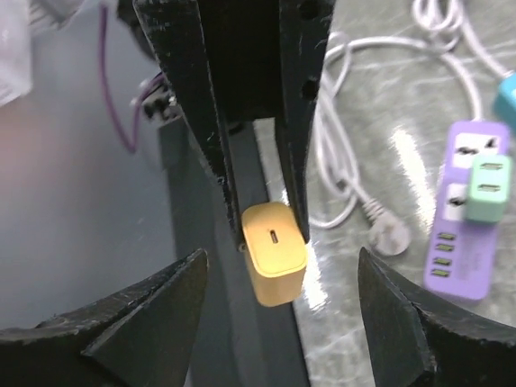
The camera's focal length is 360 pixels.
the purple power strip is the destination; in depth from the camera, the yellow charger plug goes farther
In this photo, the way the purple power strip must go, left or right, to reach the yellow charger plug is left.
